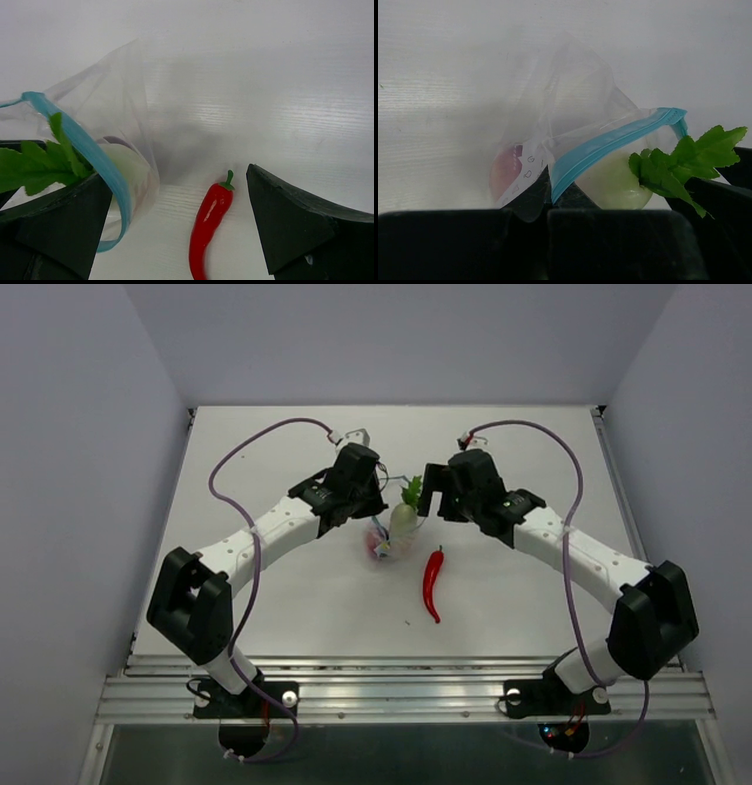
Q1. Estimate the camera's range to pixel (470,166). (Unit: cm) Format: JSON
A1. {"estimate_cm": 26.3}

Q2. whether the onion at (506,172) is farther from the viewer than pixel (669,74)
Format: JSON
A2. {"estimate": false}

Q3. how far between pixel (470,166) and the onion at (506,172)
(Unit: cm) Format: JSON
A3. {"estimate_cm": 4.2}

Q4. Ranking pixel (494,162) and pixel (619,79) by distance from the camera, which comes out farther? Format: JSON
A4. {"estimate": "pixel (619,79)"}

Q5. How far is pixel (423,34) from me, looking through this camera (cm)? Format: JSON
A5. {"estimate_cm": 23.1}

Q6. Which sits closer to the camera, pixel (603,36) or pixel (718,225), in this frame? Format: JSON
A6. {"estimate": "pixel (718,225)"}

